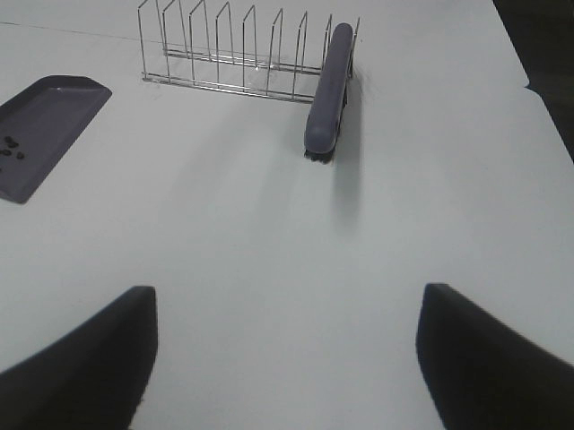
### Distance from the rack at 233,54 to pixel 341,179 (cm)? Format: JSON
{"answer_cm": 32.0}

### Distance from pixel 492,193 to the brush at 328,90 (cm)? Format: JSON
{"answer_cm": 23.4}

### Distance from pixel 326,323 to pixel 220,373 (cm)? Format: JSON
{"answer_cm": 9.9}

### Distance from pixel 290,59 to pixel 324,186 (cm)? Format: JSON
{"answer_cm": 29.4}

